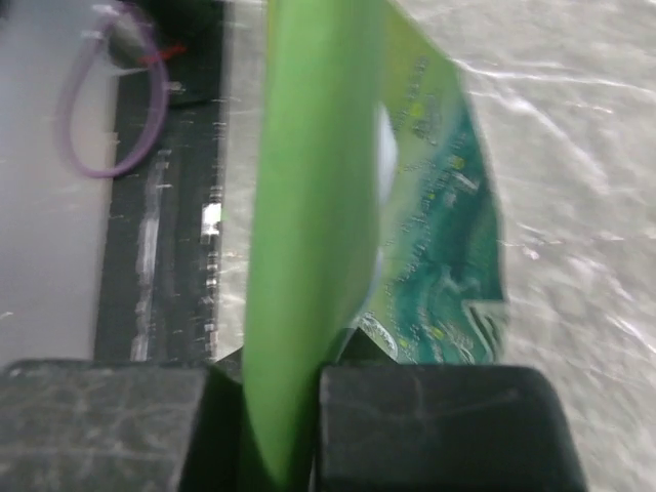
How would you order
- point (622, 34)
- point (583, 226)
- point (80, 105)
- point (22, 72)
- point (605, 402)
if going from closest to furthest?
point (605, 402)
point (583, 226)
point (622, 34)
point (80, 105)
point (22, 72)

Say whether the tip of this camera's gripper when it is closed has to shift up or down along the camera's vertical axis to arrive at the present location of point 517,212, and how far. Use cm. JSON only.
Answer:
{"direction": "up", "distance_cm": 4.3}

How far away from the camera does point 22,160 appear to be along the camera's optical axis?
41.9 centimetres

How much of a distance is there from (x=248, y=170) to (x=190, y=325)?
0.145 meters

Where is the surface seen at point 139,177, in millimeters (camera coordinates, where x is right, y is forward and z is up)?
(-187, 384, 63)

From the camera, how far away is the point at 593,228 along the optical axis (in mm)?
295

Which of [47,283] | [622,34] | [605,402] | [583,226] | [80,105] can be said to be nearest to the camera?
[605,402]

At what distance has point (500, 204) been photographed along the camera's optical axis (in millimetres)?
313

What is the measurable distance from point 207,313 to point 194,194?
11.0 centimetres

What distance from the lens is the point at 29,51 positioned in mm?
450

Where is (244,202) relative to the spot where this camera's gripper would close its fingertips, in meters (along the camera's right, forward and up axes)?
(-0.076, 0.210, 0.055)

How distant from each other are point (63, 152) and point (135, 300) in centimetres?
18.5

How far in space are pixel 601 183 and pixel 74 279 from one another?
0.458 meters

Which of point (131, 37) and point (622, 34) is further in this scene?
point (131, 37)

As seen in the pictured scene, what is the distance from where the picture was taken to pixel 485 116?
0.331 m

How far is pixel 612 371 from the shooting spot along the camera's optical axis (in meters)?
0.273

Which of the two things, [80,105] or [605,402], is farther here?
[80,105]

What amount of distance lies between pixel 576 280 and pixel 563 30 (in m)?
0.210

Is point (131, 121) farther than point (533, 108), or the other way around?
point (131, 121)

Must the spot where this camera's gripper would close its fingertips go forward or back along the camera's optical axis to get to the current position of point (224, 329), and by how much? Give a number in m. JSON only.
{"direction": "forward", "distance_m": 0.188}

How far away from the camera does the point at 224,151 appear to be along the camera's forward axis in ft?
1.231

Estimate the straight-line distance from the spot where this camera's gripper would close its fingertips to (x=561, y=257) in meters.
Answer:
0.226

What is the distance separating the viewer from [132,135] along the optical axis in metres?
0.396

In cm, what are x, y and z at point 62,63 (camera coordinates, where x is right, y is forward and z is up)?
(-30.0, 43.7, 19.8)

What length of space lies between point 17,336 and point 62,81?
26.9 cm

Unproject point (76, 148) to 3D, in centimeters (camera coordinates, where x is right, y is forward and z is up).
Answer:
(-26.5, 40.7, 9.8)

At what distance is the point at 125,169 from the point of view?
0.384m
